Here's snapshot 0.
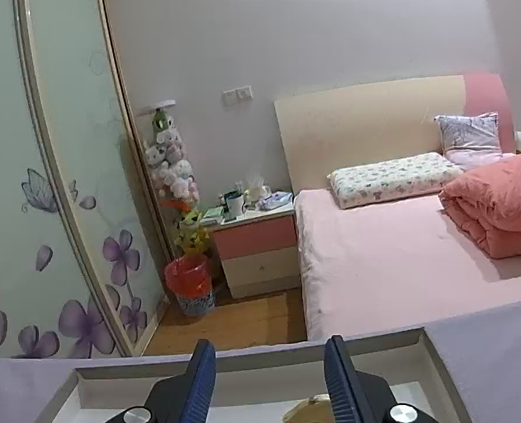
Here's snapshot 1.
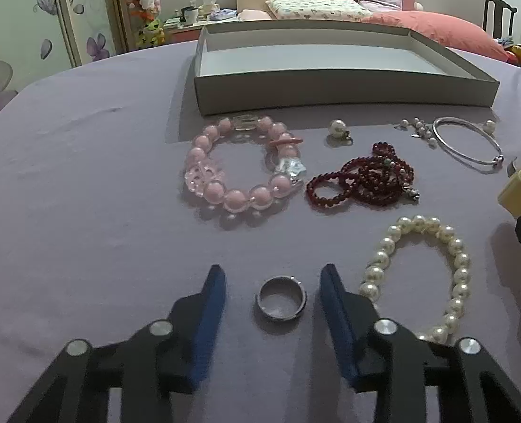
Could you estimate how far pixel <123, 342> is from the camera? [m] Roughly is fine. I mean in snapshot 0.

1.5 metres

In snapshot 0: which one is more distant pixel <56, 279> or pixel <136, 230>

Pixel <136, 230>

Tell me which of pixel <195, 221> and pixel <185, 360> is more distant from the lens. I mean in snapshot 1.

Pixel <195, 221>

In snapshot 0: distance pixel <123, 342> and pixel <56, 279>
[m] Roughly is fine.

0.5 metres

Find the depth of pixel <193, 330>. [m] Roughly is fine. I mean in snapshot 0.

1.8 metres

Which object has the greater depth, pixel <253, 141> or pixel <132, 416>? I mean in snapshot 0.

Pixel <253, 141>

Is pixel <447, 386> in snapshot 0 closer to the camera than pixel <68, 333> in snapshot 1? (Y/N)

N

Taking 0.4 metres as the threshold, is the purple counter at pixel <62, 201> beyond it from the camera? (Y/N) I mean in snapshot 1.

N

